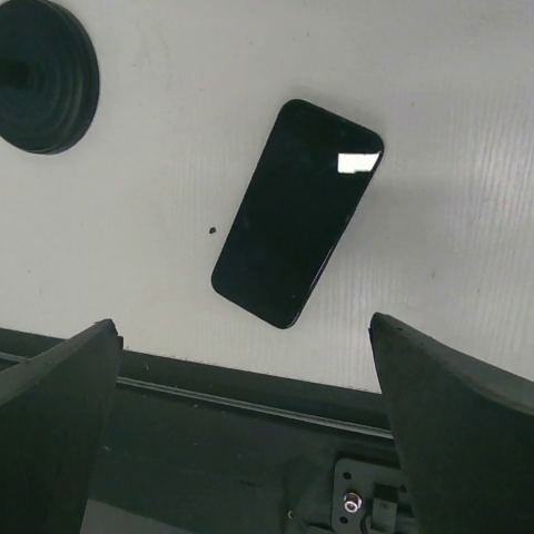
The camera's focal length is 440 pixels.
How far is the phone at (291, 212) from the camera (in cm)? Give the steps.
True span ≈ 14.1 cm
Endpoints: (244, 307), (339, 117)
Span in pixels = √((339 - 244)² + (307 - 117)²) = 212 px
Depth = focal length · true span / span in pixels = 440 · 14.1 / 212 = 29.3 cm
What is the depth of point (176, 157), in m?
0.308
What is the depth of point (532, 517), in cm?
6.8
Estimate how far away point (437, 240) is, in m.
0.263
